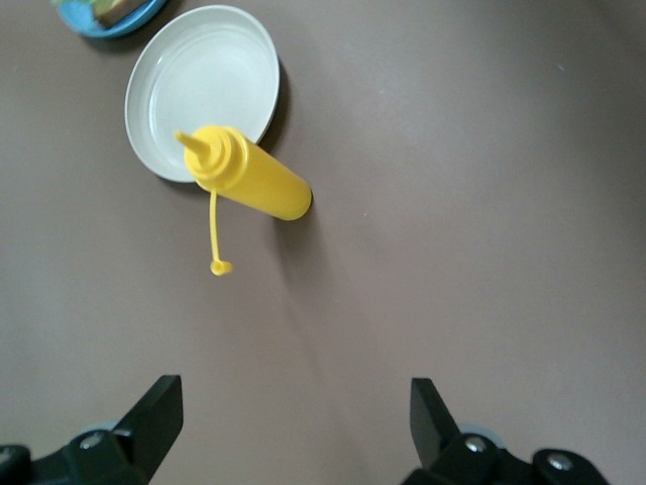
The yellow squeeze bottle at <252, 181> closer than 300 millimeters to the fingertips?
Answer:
Yes
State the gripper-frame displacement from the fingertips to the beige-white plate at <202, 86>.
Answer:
Left by 128 millimeters / up by 207 millimeters / forward by 310 millimeters
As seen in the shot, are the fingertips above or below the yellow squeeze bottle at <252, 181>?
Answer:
Below
